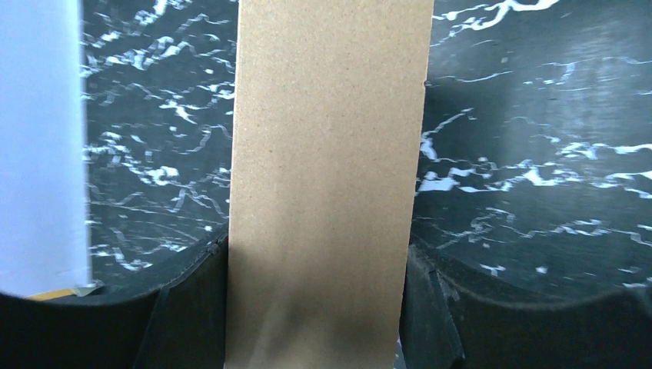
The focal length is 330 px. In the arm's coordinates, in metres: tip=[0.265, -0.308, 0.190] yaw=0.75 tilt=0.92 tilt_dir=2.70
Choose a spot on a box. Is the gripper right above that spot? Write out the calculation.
Box: pixel (326, 177)
Going straight down, the gripper lands at: (314, 227)
Offset right in the picture ≈ 0.018 m
Offset up in the picture ≈ 0.023 m
Picture right, in the arm's axes = (cos(yaw), sin(yaw)) = (cos(0.75), sin(0.75)) = (0.732, 0.682)
Picture up, in the arm's axes = (-sin(yaw), cos(yaw)) = (-0.682, 0.732)
Move = offset right * picture right + offset up * picture up = 0.018 * (0.732, 0.682) + 0.023 * (-0.682, 0.732) = (-0.003, 0.029) m
Target = tip + move = (0.265, -0.308) + (-0.003, 0.029) = (0.262, -0.279) m
Distance to move = sqrt((-0.003)^2 + 0.029^2) = 0.029 m
Lined up (within 0.02 m)? 0.029 >= 0.02, so no
